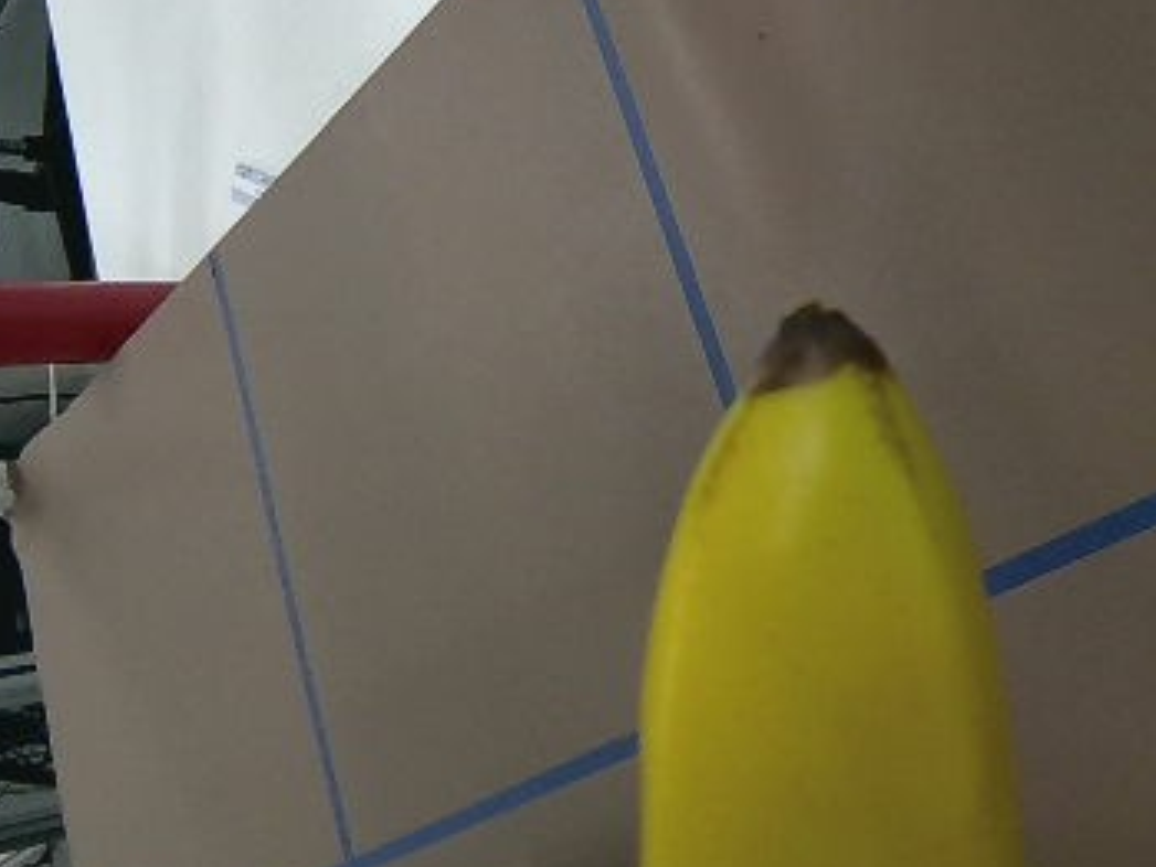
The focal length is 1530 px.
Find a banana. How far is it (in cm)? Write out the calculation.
Position in the image: (826, 746)
Endpoints: (647, 661), (995, 661)
Size in pixels = 995 - 647 = 348 px
Real size ≈ 3.2 cm
Depth = focal length · real size / size in pixels = 1530 · 3.2 / 348 = 14.1 cm
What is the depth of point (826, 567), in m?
0.134
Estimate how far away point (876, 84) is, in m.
0.617
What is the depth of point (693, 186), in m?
0.692
